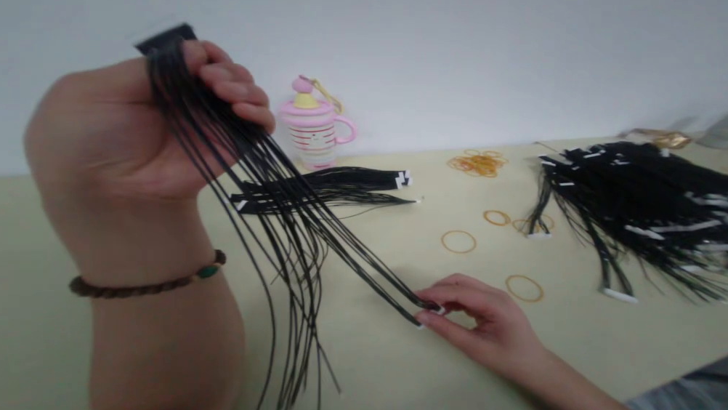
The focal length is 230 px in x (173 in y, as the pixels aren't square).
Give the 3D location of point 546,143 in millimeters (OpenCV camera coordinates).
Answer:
(585, -264, 652)

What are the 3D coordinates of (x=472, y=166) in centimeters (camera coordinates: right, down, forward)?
(26.8, -12.6, 52.7)

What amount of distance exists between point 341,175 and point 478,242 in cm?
31.1

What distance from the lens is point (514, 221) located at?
0.370 meters

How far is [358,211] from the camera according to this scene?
0.392 meters

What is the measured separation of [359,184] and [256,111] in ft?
1.128

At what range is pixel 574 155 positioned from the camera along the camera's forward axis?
48.8 centimetres

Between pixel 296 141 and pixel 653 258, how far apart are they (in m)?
0.646

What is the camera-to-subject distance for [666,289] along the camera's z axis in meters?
0.259

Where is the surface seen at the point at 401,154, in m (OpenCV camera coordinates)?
(0.102, -0.179, 0.588)

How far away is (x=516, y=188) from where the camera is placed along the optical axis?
17.72 inches

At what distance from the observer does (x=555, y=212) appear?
0.385m

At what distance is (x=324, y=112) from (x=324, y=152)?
0.330 ft

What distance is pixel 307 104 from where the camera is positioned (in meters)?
0.405

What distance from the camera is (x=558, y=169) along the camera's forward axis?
1.571 ft

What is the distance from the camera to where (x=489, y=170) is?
0.513 m
